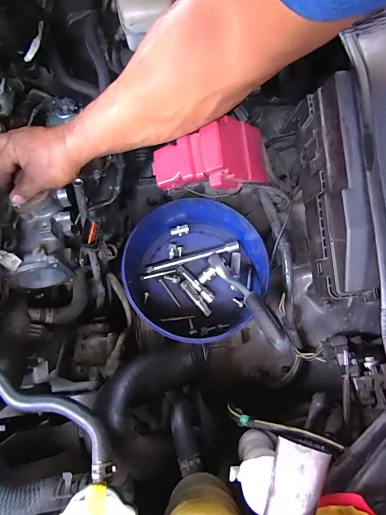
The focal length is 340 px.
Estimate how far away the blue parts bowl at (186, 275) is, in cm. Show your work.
Edges: (120, 271), (269, 271)
Actual span across the line of sight ≈ 21.8 cm
Span in pixels = 269 - 120 = 149 px
Distance from the camera = focal length · actual span / span in pixels = 340 · 21.8 / 149 = 49.7 cm
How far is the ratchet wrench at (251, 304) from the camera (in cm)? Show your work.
Edges: (214, 253), (289, 350)
Actual span across the line of sight ≈ 15.9 cm
Span in pixels = √((289 - 214)² + (350 - 253)²) = 123 px
Distance from the camera = focal length · actual span / span in pixels = 340 · 15.9 / 123 = 44.0 cm
